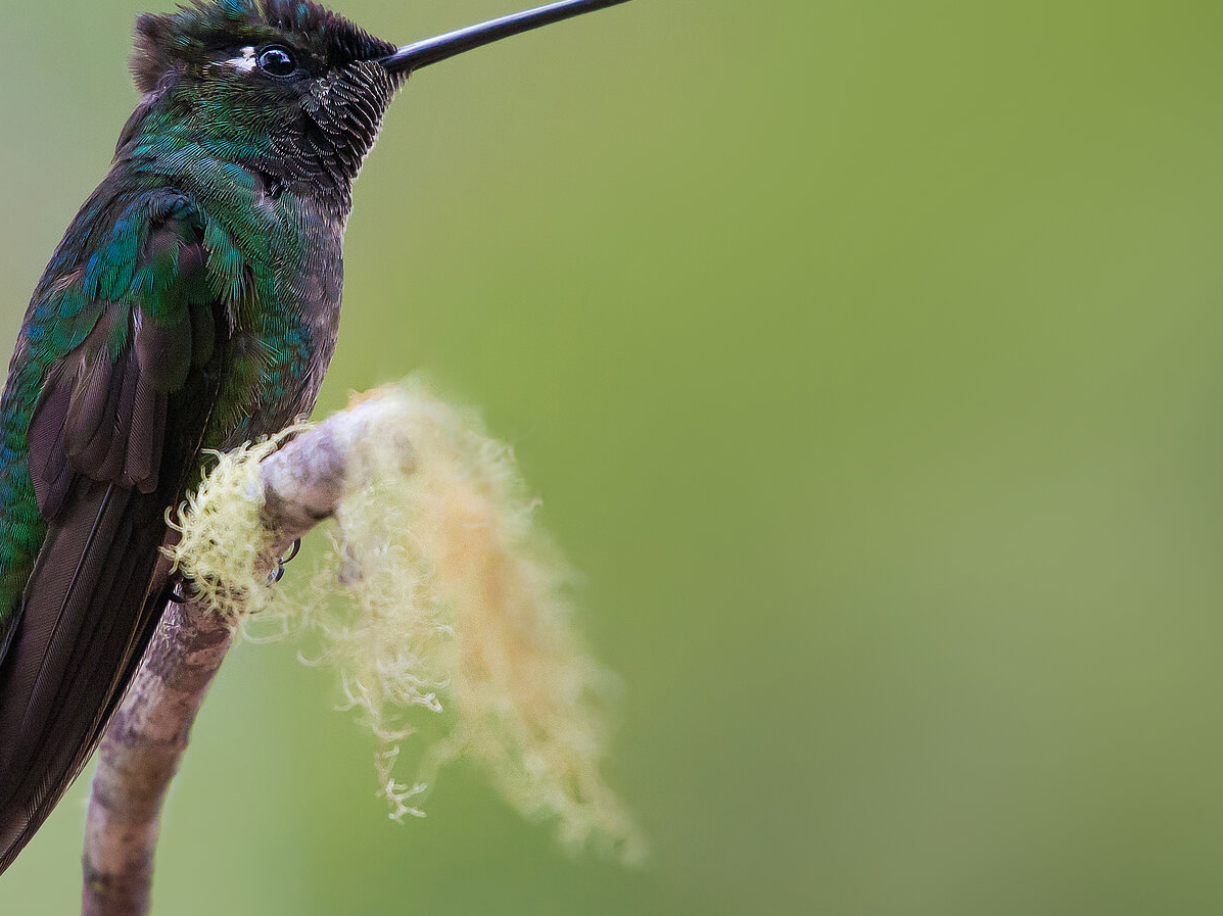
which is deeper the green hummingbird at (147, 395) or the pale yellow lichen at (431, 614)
green hummingbird
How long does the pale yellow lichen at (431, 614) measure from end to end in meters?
0.049
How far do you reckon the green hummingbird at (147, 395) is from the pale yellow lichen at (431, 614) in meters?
0.046
